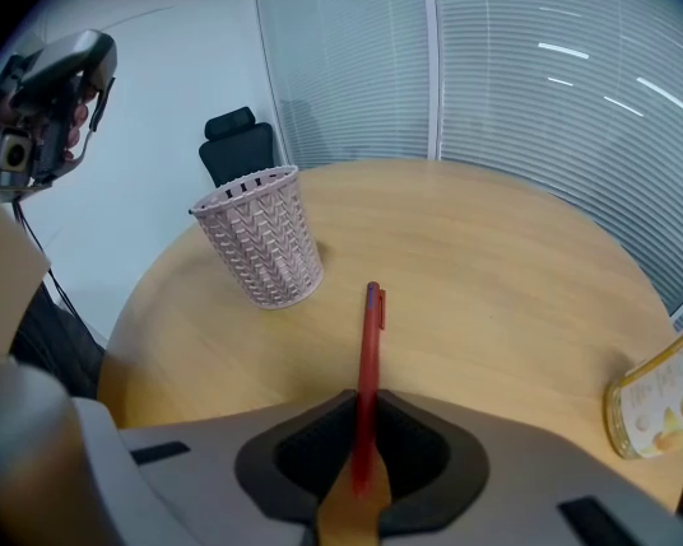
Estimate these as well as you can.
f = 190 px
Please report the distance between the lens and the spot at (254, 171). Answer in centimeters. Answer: About 127 cm
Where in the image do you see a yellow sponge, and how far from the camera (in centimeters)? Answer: I can't see the yellow sponge here.
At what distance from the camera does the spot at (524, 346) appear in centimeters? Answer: About 10 cm
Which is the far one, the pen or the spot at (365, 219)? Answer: The spot at (365, 219)
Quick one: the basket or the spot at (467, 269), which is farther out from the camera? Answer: The spot at (467, 269)
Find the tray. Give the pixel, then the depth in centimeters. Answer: I don't see any tray in this image.
